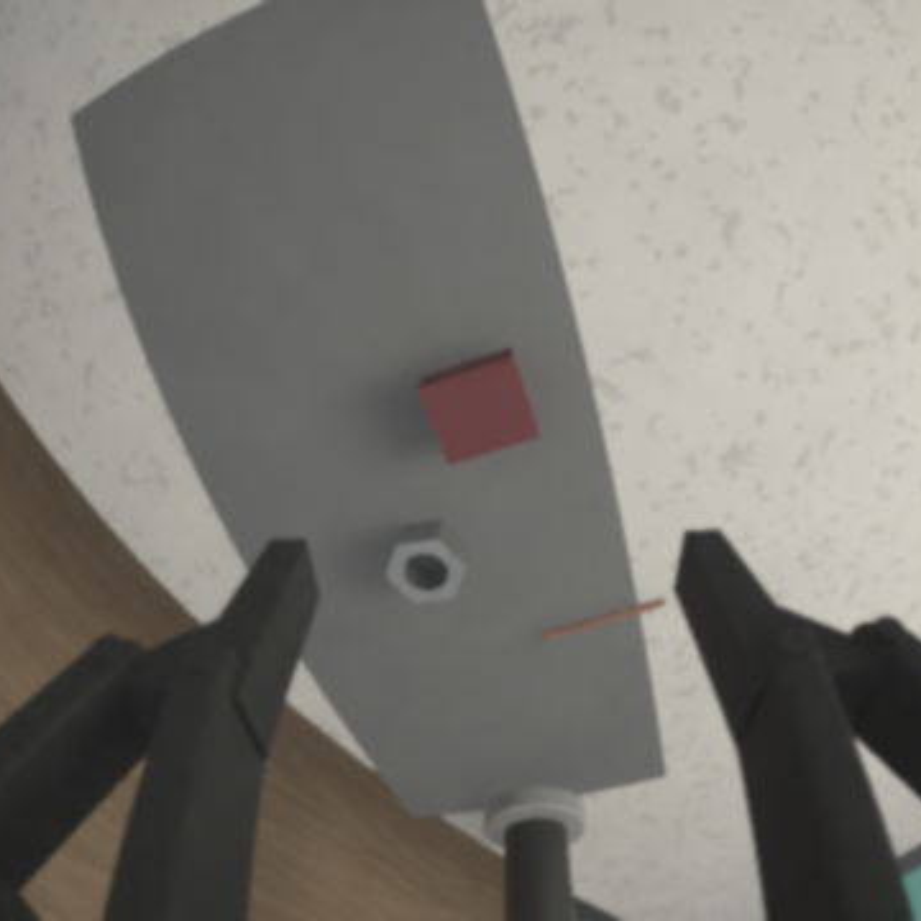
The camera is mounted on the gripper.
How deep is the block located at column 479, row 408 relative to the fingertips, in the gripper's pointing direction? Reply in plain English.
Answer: The remaining forward travel before the fingers are even with the block located at column 479, row 408 is 16.9 centimetres.
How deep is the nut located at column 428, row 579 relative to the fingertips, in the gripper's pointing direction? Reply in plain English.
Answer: The remaining forward travel before the fingers are even with the nut located at column 428, row 579 is 17.5 centimetres.
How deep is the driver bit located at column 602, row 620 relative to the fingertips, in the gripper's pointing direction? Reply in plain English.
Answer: The remaining forward travel before the fingers are even with the driver bit located at column 602, row 620 is 17.7 centimetres.
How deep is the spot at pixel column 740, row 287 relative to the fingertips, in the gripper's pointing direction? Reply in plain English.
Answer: The remaining forward travel before the fingers are even with the spot at pixel column 740, row 287 is 19.0 centimetres.
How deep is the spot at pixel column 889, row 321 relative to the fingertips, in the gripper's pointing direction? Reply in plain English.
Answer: The remaining forward travel before the fingers are even with the spot at pixel column 889, row 321 is 18.8 centimetres.
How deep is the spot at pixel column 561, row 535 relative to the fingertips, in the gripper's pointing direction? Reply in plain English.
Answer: The remaining forward travel before the fingers are even with the spot at pixel column 561, row 535 is 18.5 centimetres.
